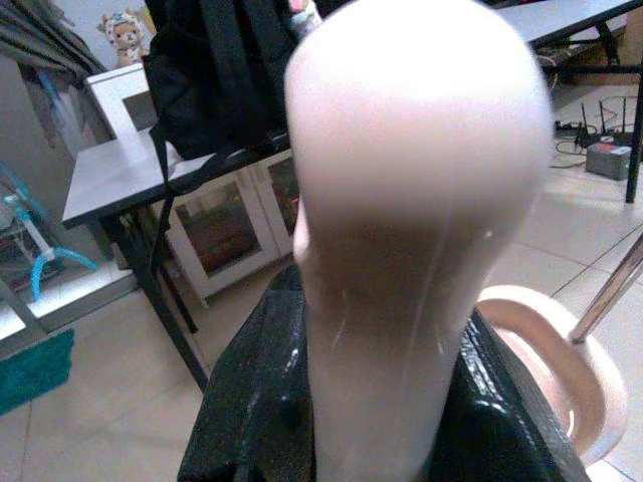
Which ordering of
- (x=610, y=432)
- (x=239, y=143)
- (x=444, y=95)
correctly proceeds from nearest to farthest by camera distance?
(x=444, y=95) → (x=610, y=432) → (x=239, y=143)

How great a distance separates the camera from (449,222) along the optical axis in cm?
6.1

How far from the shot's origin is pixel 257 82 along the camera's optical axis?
0.625 metres

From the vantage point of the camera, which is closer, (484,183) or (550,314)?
(484,183)

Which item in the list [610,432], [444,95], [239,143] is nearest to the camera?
[444,95]

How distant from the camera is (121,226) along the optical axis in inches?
26.86

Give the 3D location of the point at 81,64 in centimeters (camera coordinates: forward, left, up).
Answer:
(136.0, 81.0, 58.5)

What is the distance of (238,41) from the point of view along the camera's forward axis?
0.573m

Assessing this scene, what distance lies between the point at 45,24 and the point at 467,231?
1.631 m

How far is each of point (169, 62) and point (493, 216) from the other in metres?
0.700

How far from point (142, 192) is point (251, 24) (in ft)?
0.992

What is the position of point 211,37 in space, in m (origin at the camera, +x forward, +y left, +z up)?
(0.563, 0.156, 0.279)

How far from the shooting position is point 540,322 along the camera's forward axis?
1.830 ft

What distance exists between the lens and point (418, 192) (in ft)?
0.193

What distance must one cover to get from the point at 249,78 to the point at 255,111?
0.164ft

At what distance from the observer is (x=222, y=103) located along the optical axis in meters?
0.642

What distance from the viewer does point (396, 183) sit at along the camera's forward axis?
0.058 metres

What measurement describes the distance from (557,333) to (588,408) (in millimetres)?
93

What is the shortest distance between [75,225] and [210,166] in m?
0.226

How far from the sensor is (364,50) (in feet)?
0.186

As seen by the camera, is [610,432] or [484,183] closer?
[484,183]

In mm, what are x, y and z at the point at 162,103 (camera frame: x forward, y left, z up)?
(675, 268, 225)

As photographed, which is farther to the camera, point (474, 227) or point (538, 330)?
point (538, 330)
